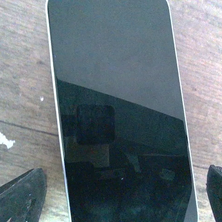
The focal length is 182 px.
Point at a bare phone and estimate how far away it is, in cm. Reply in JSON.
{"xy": [118, 92], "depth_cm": 9.9}
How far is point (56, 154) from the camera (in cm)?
10.0
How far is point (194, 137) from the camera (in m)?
0.115
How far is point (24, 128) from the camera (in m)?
0.097
